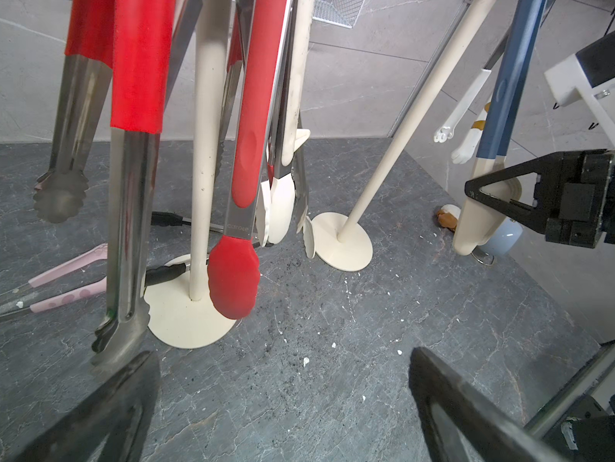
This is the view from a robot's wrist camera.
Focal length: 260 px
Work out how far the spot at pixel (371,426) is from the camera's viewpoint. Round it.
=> 35 centimetres from the camera.
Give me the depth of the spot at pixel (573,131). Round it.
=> Looks like 61 centimetres.
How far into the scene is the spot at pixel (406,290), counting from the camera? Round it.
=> The camera is 51 centimetres from the spot at pixel (406,290).
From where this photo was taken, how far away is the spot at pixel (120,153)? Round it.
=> The depth is 12 centimetres.
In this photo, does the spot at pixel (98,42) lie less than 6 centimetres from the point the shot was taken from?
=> no
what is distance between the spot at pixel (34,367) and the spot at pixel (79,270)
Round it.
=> My estimate is 12 centimetres.
